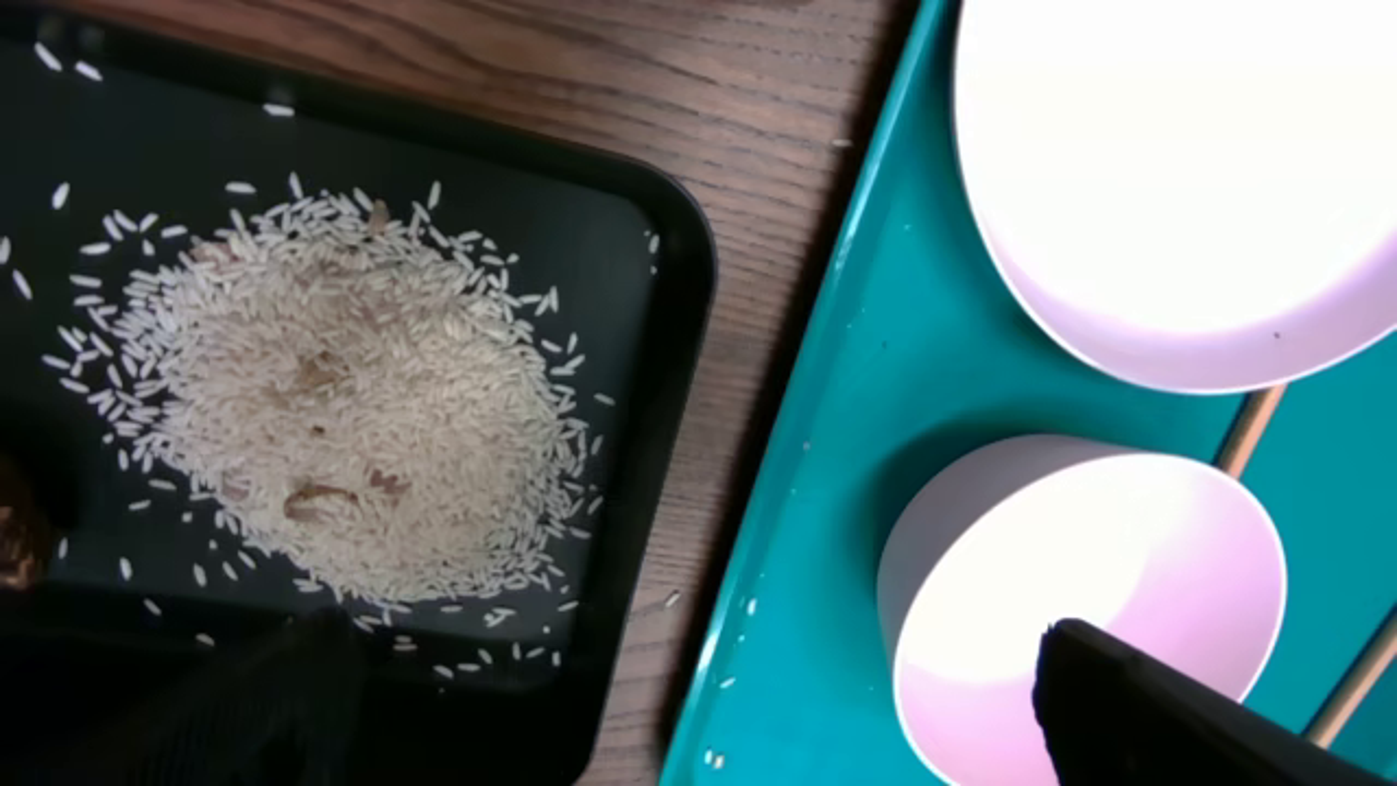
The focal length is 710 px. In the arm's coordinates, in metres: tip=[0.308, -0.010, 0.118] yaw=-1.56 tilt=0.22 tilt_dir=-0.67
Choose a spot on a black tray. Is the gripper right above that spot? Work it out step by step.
Black tray: at (147, 138)
Where the gripper would land: (645, 408)
Gap right in the image ≈ -0.121 m
Gap up in the image ≈ 0.069 m
Image right, in the arm's axes = (cos(yaw), sin(yaw)) = (cos(-1.56), sin(-1.56)) = (0.011, -1.000)
Image up, in the arm's axes = (-sin(yaw), cos(yaw)) = (1.000, 0.011)
Move = gap right × image right + gap up × image up = -0.121 × (0.011, -1.000) + 0.069 × (1.000, 0.011) = (0.068, 0.122) m
Goal = tip + move = (0.308, -0.010) + (0.068, 0.122) = (0.376, 0.112) m
Length of the move = √(0.068² + 0.122²) = 0.140 m
Lined up (within 0.02 m)? 0.140 ≥ 0.02, so no
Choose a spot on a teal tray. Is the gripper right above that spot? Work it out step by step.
Teal tray: at (933, 374)
Where the gripper would land: (645, 408)
Gap right in the image ≈ 0.091 m
Gap up in the image ≈ 0.003 m
Image right, in the arm's axes = (cos(yaw), sin(yaw)) = (cos(-1.56), sin(-1.56)) = (0.011, -1.000)
Image up, in the arm's axes = (-sin(yaw), cos(yaw)) = (1.000, 0.011)
Move = gap right × image right + gap up × image up = 0.091 × (0.011, -1.000) + 0.003 × (1.000, 0.011) = (0.004, -0.091) m
Goal = tip + move = (0.308, -0.010) + (0.004, -0.091) = (0.312, -0.101) m
Length of the move = √(0.004² + (-0.091)²) = 0.091 m
Lined up (within 0.02 m)? 0.091 ≥ 0.02, so no
